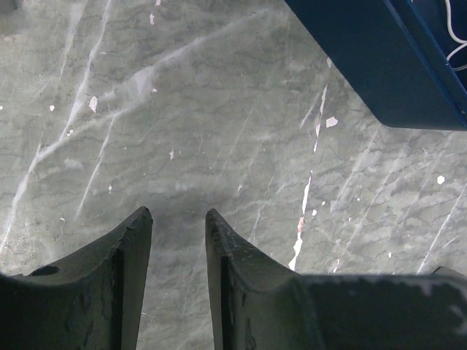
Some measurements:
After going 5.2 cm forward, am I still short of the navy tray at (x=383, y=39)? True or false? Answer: true
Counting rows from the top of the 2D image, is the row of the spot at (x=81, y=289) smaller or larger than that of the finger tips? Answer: larger
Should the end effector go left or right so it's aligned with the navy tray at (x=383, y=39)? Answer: right
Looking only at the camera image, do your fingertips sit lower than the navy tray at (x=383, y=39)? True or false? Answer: true
